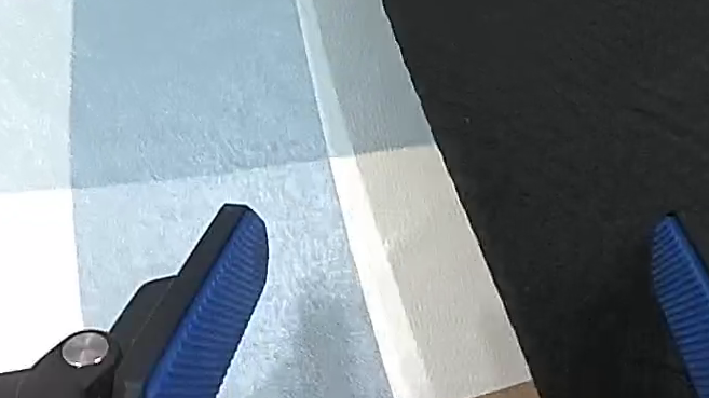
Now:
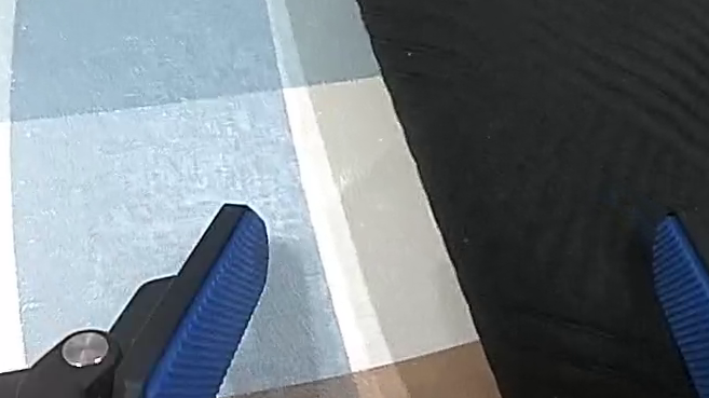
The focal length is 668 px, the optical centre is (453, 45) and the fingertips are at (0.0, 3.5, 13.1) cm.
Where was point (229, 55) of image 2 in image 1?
[277, 127]
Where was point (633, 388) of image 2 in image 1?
out of view
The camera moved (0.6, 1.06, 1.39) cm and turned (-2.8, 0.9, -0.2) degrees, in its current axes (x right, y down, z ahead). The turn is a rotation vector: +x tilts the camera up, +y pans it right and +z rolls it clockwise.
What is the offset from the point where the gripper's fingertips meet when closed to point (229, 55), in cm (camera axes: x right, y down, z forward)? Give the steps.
Match in image 1: (277, 127)
Lens distortion: small
With the camera's turn undone = (277, 127) rotated by (2.8, -0.9, 0.2) degrees = (266, 94)
Parallax in y = 94 - 55 = 39 px
Pixels from centre = 94 - 45 = 49 px
Depth = (focal length * move down - pixels from centre * move ahead) / parallax = (668 * 1.06 - 49 * 1.39) / 39 = (708.08 - 68.11) / 39 = 639.97 / 39 = 16.4 cm
Right of the camera ≈ -5.7 cm
Down from the camera ≈ 0.3 cm
From the fingertips = (right, down, depth) - fingertips = (-5.7, 0.3, 16.4) - (0.0, 3.5, 13.1) = (-5.7, -3.2, 3.3) cm
Would closing now pinch that exact spot? no
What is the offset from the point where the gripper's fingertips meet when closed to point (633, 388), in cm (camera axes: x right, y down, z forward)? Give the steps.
Match in image 1: out of view, so can't triangulate
Estimated depth ≈ 12.5 cm
Right of the camera ≈ 3.8 cm
Down from the camera ≈ 7.3 cm
From the fingertips = (right, down, depth) - fingertips = (3.8, 7.3, 12.5) - (0.0, 3.5, 13.1) = (3.8, 3.8, -0.6) cm
Would closing now pinch that exact spot? no
